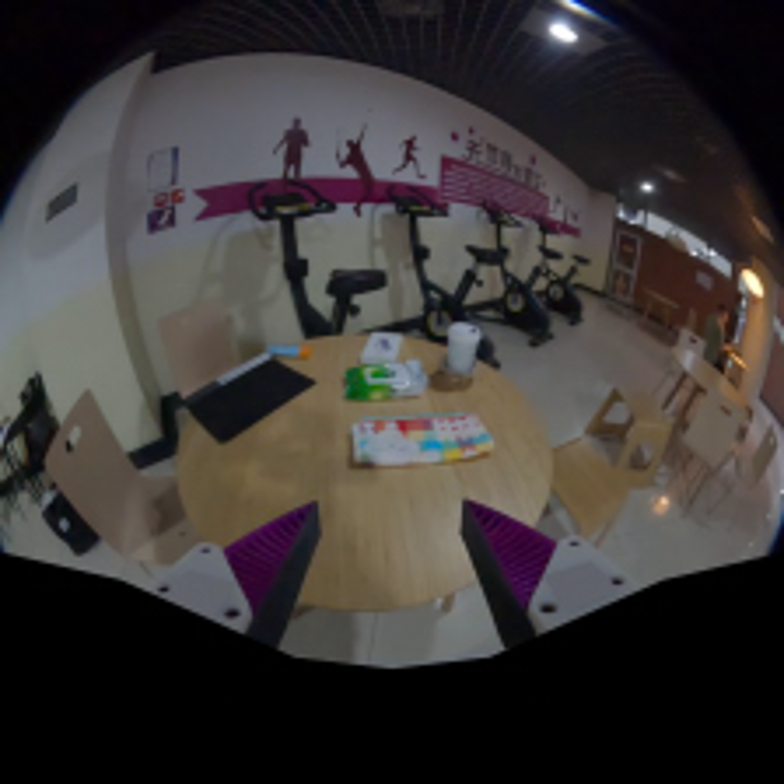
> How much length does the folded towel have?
30.0 centimetres
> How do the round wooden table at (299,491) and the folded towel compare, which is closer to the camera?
the round wooden table
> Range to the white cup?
79.5 centimetres
